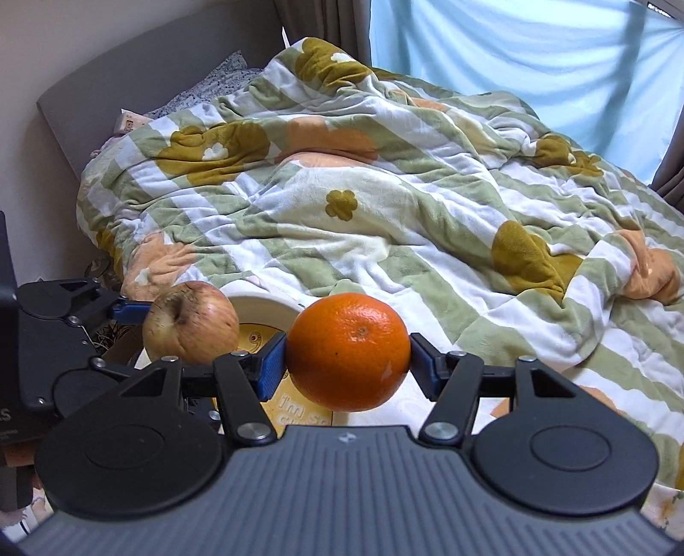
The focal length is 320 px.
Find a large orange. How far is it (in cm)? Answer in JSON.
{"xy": [347, 350], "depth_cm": 11.2}
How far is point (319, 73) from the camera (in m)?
0.779
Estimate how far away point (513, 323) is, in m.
0.398
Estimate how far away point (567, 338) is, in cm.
35.8
